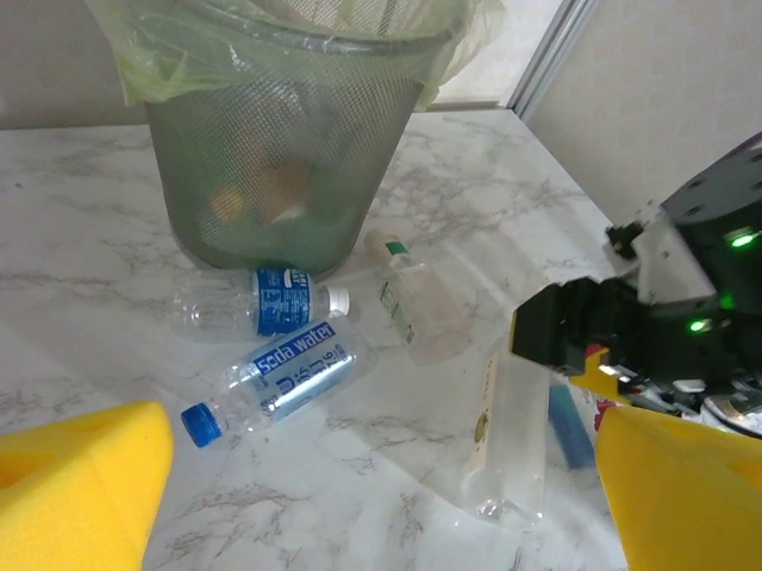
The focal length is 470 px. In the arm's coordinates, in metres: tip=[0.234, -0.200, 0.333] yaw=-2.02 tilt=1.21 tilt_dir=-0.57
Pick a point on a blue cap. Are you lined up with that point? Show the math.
Blue cap: at (199, 422)
Going straight down, the gripper lands: below the picture
Gap right in the picture ≈ -0.063 m
Gap up in the picture ≈ 0.101 m
Picture right, in the arm's axes = (cos(yaw), sin(yaw)) = (cos(-2.02), sin(-2.02)) = (-0.434, -0.901)
Picture up, in the arm's axes = (-sin(yaw), cos(yaw)) = (0.901, -0.434)
Move = gap right × picture right + gap up × picture up = -0.063 × (-0.434, -0.901) + 0.101 × (0.901, -0.434) = (0.118, 0.013) m
New position = tip + move = (0.234, -0.200) + (0.118, 0.013) = (0.352, -0.187) m
Distance to move = √(0.118² + 0.013²) = 0.119 m
Lined up (within 0.02 m)? 0.119 ≥ 0.02, so no
